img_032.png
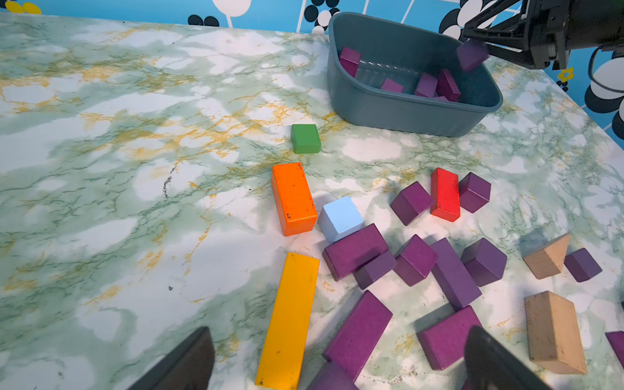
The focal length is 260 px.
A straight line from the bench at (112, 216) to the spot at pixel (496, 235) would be 0.40 m long.
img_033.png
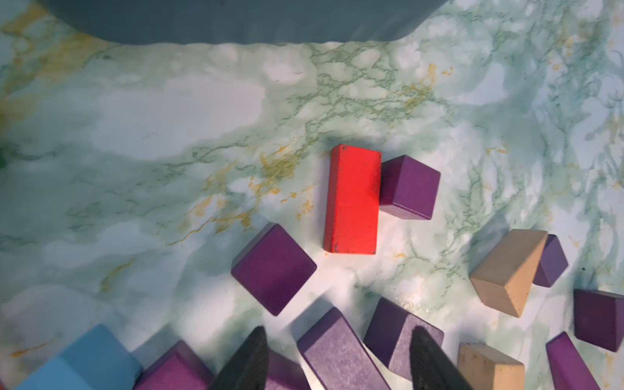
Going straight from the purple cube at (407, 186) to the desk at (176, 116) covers 0.13 m.
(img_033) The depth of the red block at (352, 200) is 0.15 m.
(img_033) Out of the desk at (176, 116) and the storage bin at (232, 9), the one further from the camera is the desk.
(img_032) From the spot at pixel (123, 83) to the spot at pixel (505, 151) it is 0.52 m.
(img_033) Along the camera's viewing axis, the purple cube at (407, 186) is 0.15 m out.
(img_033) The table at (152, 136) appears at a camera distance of 0.14 m.
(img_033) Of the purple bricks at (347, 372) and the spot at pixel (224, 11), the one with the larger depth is the purple bricks at (347, 372).
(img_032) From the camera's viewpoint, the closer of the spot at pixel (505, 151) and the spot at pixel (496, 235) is the spot at pixel (496, 235).
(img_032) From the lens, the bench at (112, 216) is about 0.23 m away.
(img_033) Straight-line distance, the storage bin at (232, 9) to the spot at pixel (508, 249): 0.23 m.
